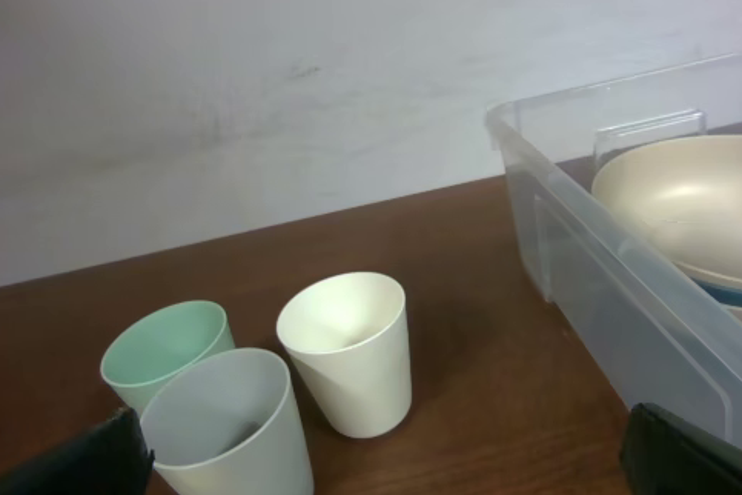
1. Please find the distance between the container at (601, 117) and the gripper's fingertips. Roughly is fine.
The container is located 37 cm from the end effector's fingertips.
